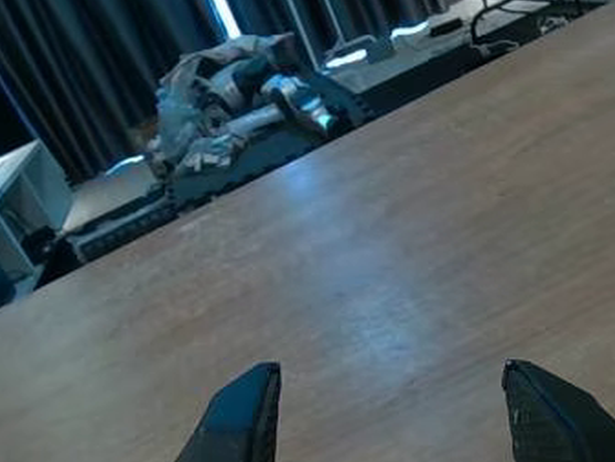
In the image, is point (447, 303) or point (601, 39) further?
point (601, 39)

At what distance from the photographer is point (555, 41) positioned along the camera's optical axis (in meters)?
0.652

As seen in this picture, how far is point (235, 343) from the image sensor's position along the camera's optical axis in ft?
1.321

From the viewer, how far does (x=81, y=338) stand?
506mm

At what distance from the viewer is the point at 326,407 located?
31.2 cm

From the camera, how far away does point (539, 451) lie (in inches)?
3.56

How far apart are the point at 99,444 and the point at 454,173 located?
275 millimetres

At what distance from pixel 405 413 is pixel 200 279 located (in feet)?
0.823

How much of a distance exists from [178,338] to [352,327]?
12.6cm

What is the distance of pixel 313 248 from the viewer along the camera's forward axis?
47.4 centimetres

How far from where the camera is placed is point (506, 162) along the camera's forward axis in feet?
1.523

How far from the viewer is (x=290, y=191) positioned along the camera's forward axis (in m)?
0.593

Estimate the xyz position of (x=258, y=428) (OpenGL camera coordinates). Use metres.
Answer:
(-0.006, -0.023, -0.084)

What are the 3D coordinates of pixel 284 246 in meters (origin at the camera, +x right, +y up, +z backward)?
(-0.015, -0.012, -0.497)

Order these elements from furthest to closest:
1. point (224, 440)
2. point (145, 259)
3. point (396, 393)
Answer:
point (145, 259), point (396, 393), point (224, 440)

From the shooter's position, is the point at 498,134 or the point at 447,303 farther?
the point at 498,134

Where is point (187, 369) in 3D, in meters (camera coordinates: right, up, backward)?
(-0.066, -0.077, -0.400)

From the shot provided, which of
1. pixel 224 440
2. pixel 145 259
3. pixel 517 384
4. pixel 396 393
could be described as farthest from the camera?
pixel 145 259

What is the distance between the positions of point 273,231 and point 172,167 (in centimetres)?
141.6

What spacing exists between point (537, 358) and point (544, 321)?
0.024 meters

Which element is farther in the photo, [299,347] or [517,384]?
[299,347]

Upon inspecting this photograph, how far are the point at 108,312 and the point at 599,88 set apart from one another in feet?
1.230

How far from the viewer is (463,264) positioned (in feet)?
1.223
